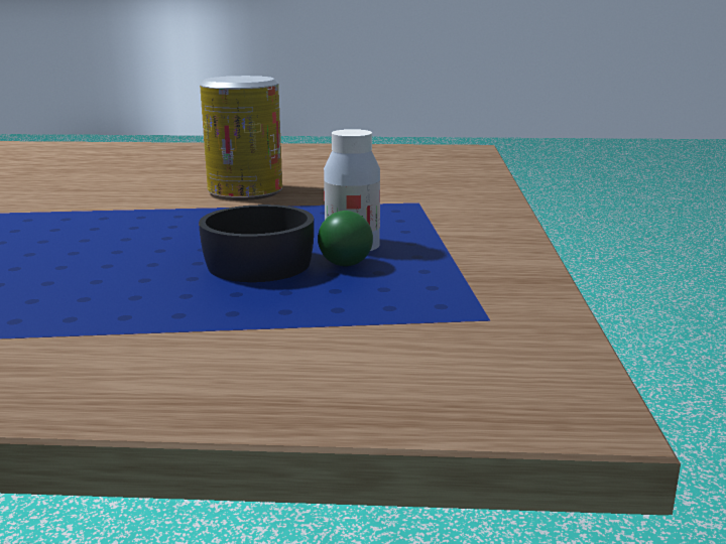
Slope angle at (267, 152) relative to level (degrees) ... 90°
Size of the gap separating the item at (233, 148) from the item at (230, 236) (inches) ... 5.7 in
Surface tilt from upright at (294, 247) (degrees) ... 3°
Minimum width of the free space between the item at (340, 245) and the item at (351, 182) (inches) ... 0.3 in
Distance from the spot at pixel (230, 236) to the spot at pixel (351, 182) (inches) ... 4.1 in
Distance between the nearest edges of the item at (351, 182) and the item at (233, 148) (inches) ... 5.7 in
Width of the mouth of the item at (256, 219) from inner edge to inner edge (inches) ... 2.8 in
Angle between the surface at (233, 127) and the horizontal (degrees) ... 90°
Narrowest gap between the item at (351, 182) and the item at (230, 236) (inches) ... 0.8 in
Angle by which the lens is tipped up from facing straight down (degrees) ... 70°
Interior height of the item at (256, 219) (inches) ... 1.2 in
